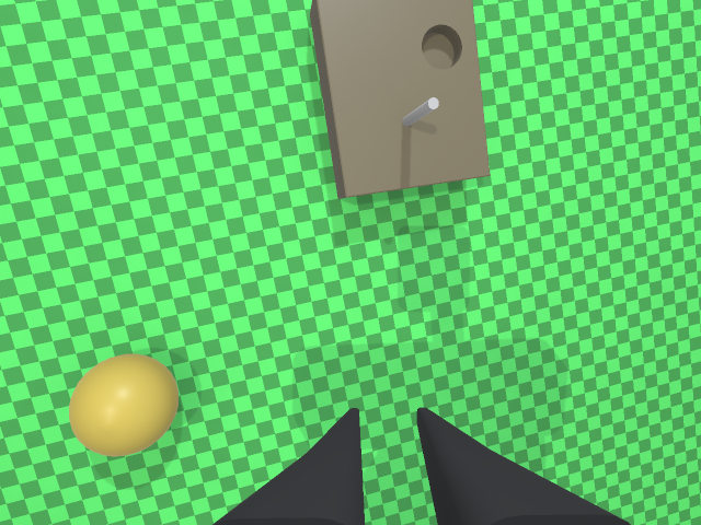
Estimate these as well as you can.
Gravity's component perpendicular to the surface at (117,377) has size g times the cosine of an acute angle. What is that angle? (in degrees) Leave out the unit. 53
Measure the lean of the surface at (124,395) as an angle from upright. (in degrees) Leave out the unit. 54
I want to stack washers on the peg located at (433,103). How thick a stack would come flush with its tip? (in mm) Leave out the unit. 33
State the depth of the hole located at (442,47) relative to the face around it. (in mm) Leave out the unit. 9
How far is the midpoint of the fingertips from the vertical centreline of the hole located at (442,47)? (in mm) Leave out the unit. 134
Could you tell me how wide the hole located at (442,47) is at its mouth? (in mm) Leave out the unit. 19
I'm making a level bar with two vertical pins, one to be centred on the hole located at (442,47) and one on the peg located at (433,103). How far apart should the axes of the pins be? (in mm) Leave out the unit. 36
